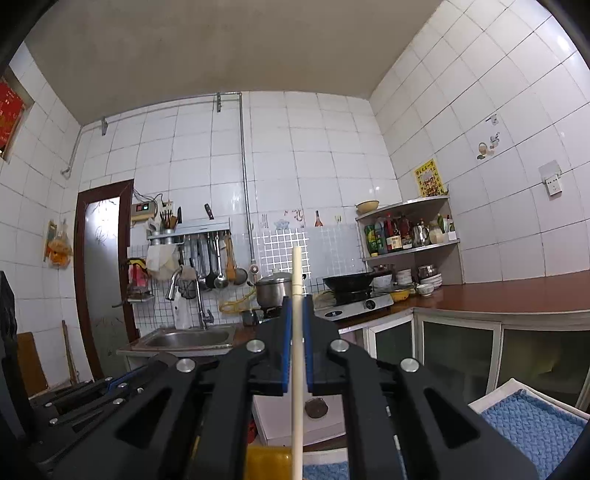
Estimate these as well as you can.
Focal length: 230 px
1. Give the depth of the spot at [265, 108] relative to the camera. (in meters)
about 1.75 m
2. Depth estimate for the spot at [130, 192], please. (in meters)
about 1.39 m
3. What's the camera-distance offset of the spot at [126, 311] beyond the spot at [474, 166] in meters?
about 0.20 m
